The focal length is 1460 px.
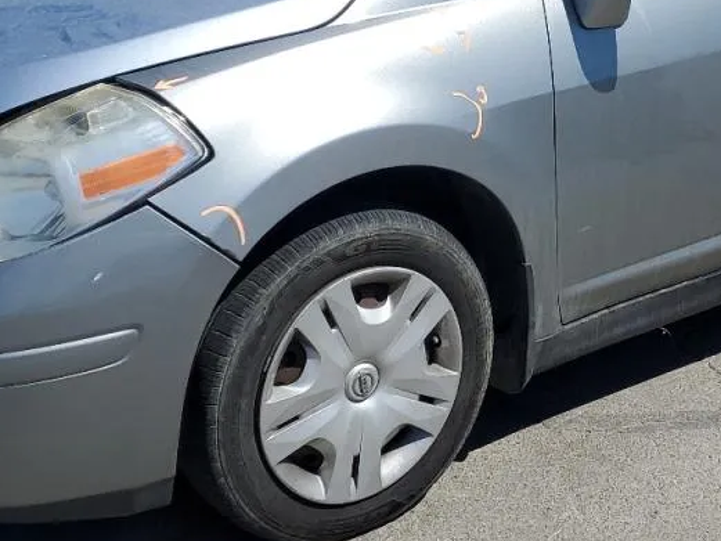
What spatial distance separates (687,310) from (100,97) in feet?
5.40

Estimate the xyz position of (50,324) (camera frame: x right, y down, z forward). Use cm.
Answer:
(-55, 9, 266)

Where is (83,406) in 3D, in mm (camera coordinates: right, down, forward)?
(-504, 244, 2739)

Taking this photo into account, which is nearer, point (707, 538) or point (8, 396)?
point (8, 396)

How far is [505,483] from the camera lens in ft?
11.3

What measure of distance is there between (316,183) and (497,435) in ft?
3.63

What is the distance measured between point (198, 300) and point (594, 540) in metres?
1.06

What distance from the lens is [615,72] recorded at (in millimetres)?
3243

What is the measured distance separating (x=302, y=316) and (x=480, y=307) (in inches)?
18.4

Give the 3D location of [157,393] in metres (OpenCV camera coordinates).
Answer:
(-0.38, 0.23, 2.80)

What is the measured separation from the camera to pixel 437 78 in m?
3.00

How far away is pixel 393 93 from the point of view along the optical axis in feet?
9.62

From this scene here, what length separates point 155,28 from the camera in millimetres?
2863

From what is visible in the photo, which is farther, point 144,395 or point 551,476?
point 551,476

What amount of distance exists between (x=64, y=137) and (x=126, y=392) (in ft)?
1.59

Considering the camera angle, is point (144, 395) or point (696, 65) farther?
point (696, 65)

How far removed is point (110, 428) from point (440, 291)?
76cm

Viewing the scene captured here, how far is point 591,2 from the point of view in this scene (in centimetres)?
318

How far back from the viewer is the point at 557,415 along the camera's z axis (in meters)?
3.77

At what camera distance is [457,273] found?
312 centimetres

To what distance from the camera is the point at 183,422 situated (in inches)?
114
